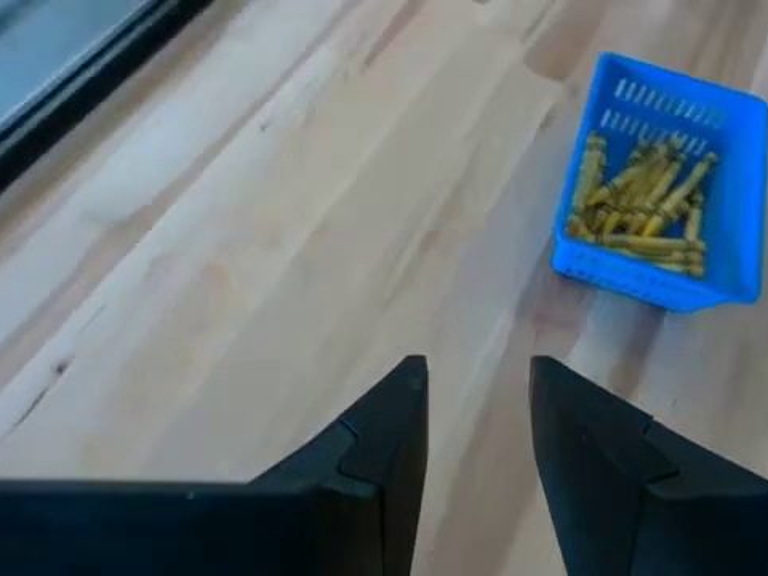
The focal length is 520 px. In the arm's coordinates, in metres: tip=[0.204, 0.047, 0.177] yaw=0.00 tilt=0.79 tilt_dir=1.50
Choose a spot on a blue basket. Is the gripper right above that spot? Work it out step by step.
Blue basket: at (652, 103)
Going straight down, the gripper lands at: (431, 477)
Error right in the image ≈ 0.147 m
Error up in the image ≈ 0.239 m
Image right, in the arm's axes = (cos(yaw), sin(yaw)) = (cos(0.00), sin(0.00)) = (1.000, 0.000)
Image up, in the arm's axes = (-sin(yaw), cos(yaw)) = (0.000, 1.000)
Move = error right * image right + error up * image up = 0.147 * (1.000, 0.000) + 0.239 * (0.000, 1.000) = (0.147, 0.239) m
New position = tip + move = (0.204, 0.047) + (0.147, 0.239) = (0.351, 0.286) m
Distance to move = sqrt(0.147^2 + 0.239^2) = 0.281 m
Lined up (within 0.02 m)? 0.281 >= 0.02, so no
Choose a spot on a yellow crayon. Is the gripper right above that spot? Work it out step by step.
Yellow crayon: at (701, 168)
Going straight down, the gripper lands at: (431, 477)
Error right in the image ≈ 0.185 m
Error up in the image ≈ 0.202 m
Image right, in the arm's axes = (cos(yaw), sin(yaw)) = (cos(0.00), sin(0.00)) = (1.000, 0.000)
Image up, in the arm's axes = (-sin(yaw), cos(yaw)) = (0.000, 1.000)
Move = error right * image right + error up * image up = 0.185 * (1.000, 0.000) + 0.202 * (0.000, 1.000) = (0.185, 0.202) m
New position = tip + move = (0.204, 0.047) + (0.185, 0.202) = (0.389, 0.249) m
Distance to move = sqrt(0.185^2 + 0.202^2) = 0.274 m
Lined up (within 0.02 m)? 0.274 >= 0.02, so no
